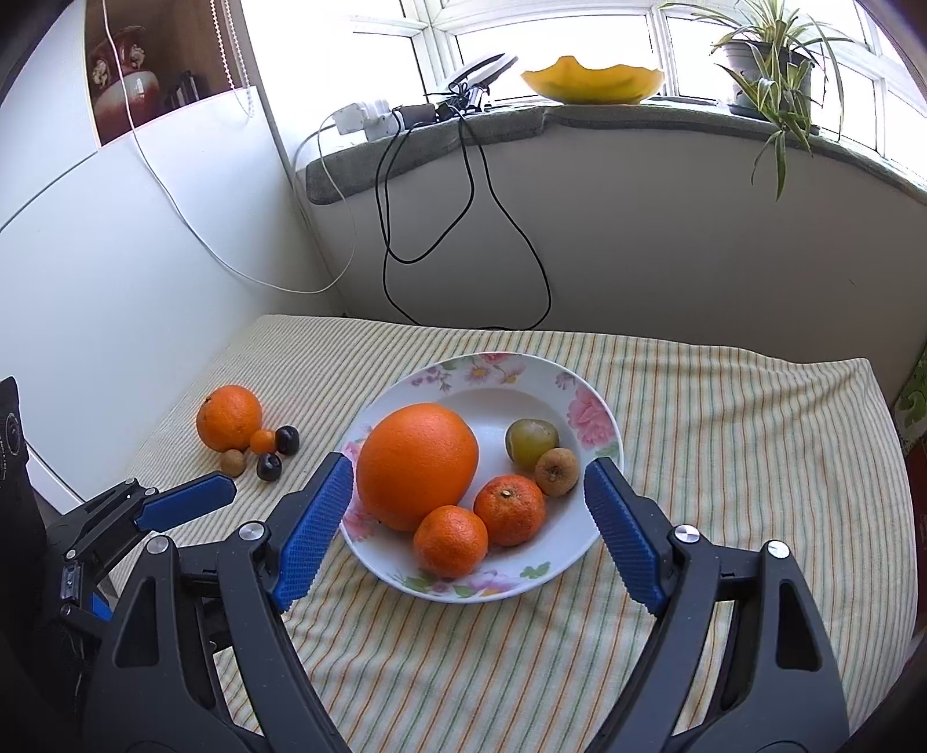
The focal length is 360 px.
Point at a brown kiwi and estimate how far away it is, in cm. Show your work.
Location: (558, 466)
Opposite edges: (539, 486), (576, 456)
Size in the image = √((576 - 539)² + (486 - 456)²) = 48 px
Actual size ≈ 2.6 cm
Distance from the camera = focal length × actual size / size in the image = 360 × 2.6 / 48 = 19.5 cm
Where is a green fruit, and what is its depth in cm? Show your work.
Location: (529, 438)
Opposite edges: (511, 459), (547, 422)
Size in the image = √((547 - 511)² + (459 - 422)²) = 52 px
Actual size ≈ 3.1 cm
Distance from the camera = focal length × actual size / size in the image = 360 × 3.1 / 52 = 21.5 cm
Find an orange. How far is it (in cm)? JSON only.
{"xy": [416, 461], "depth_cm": 17.3}
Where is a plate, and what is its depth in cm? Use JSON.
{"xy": [493, 390], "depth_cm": 25.9}
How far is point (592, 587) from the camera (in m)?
0.156
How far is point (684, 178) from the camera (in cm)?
31.5
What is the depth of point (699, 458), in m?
0.195
